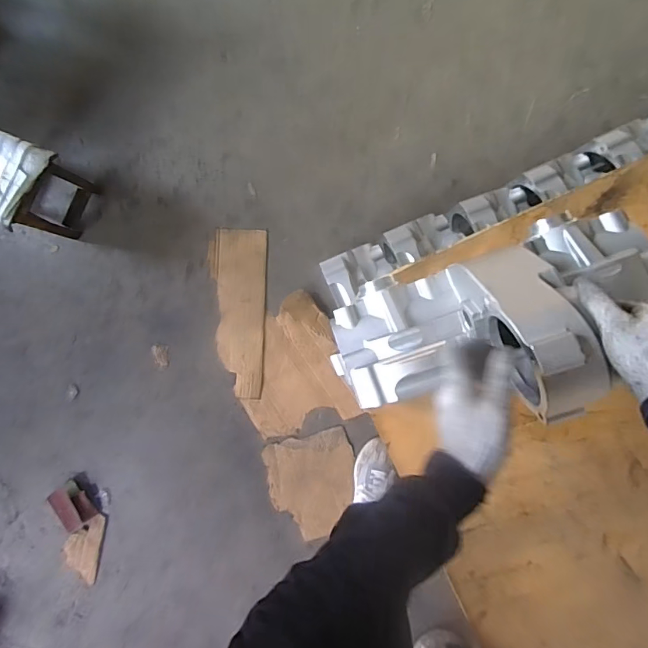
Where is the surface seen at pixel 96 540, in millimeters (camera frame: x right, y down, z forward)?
(-711, 651, 1361)

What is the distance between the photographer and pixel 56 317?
51.62 inches

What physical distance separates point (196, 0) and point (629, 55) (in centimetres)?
129.6

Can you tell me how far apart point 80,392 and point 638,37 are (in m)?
1.96

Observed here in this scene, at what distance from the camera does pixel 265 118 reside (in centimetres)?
125.5

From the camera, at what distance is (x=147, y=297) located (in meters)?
1.31

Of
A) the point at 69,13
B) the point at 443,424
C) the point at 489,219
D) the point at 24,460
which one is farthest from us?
the point at 24,460

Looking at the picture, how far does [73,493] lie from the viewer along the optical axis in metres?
1.34

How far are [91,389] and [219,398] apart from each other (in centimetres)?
43.5

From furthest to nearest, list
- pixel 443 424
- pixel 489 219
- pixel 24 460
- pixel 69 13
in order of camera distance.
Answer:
pixel 24 460, pixel 69 13, pixel 489 219, pixel 443 424

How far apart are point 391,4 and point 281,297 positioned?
0.97 meters

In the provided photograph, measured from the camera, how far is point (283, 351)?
4.277 feet

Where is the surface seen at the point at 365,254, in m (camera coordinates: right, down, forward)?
(0.089, -0.171, 1.021)

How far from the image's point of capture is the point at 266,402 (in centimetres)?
131.6

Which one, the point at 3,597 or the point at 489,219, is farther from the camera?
the point at 3,597

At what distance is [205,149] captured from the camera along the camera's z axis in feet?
4.17

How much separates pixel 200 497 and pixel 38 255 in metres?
0.92

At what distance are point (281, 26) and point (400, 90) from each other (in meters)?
0.43

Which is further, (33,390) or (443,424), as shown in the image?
(33,390)

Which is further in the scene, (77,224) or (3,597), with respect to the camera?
(3,597)

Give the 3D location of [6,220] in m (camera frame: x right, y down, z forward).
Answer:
(-0.819, -0.264, 0.978)

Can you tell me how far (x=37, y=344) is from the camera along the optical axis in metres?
1.31

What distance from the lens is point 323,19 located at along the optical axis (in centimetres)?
122.4
